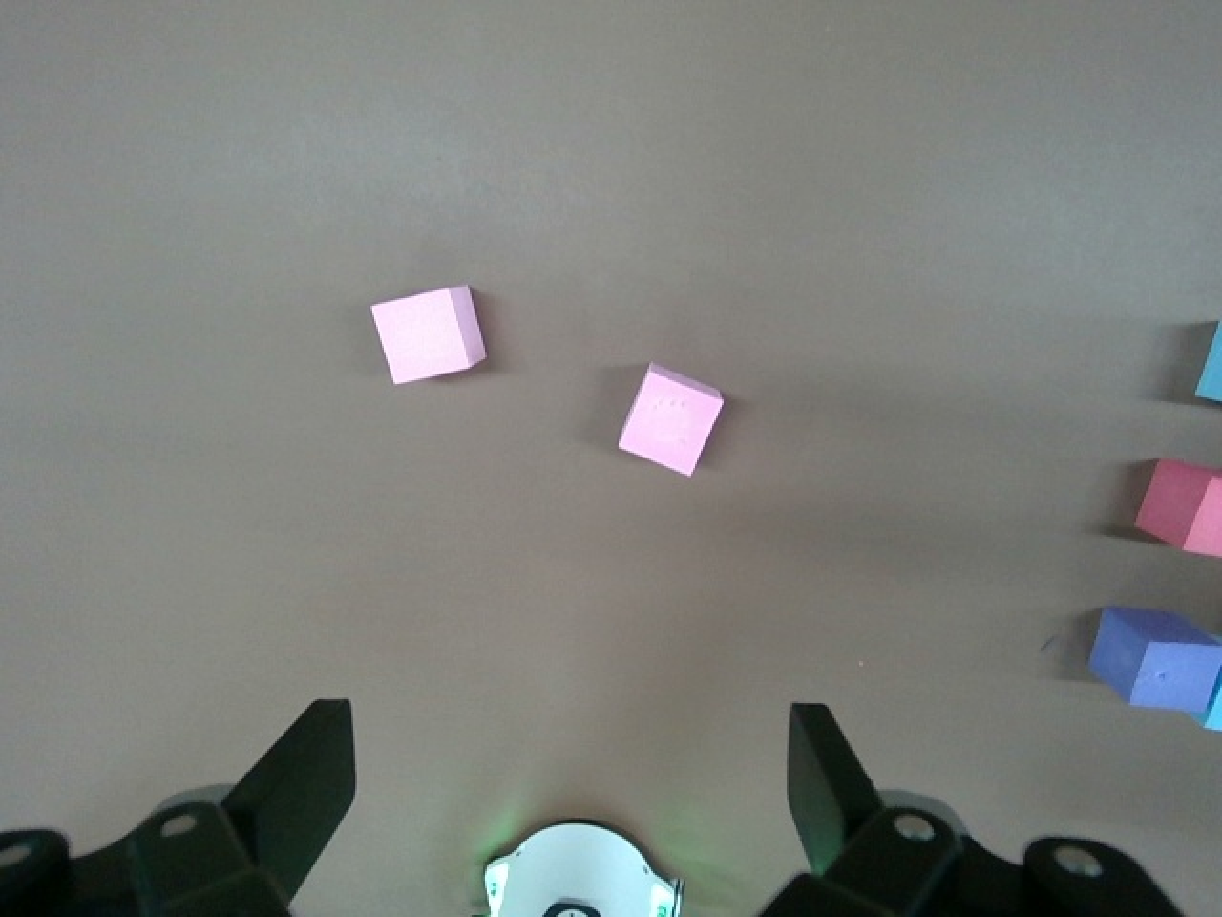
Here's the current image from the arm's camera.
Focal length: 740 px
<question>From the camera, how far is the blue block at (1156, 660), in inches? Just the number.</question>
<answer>22.9</answer>
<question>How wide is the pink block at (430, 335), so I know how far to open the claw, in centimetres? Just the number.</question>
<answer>7.4</answer>
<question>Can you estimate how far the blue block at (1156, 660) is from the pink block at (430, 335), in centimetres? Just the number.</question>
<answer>61.9</answer>
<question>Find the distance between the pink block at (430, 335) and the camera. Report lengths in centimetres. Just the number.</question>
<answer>54.6</answer>
